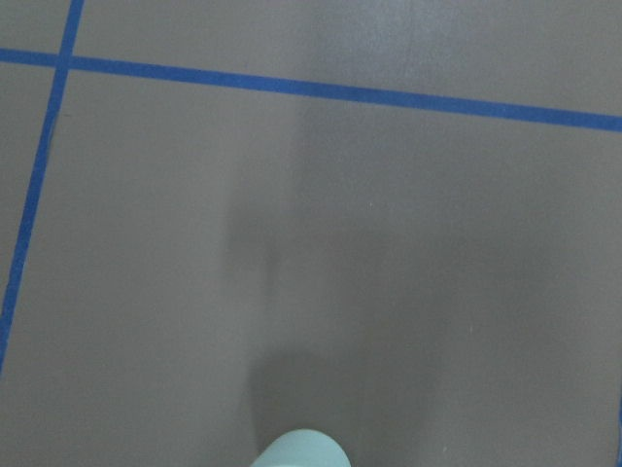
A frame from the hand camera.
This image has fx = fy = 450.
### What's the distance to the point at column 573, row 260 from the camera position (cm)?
Roughly 28.5 cm

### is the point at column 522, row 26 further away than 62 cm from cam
No

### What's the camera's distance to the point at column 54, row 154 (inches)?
Roughly 12.4 in

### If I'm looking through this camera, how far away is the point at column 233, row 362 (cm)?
Roughly 28.9 cm

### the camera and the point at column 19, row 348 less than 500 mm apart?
Yes

